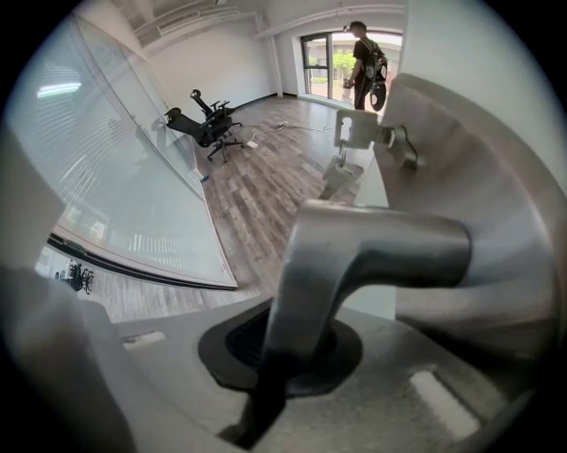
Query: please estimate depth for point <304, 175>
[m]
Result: 1.49
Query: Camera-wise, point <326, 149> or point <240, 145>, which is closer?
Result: point <326, 149>
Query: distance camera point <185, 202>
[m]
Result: 1.02
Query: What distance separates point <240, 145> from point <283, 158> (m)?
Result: 0.94
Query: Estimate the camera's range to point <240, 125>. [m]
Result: 2.46
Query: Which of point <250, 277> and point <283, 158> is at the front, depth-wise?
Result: point <250, 277>
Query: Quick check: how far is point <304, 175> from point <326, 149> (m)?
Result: 0.62
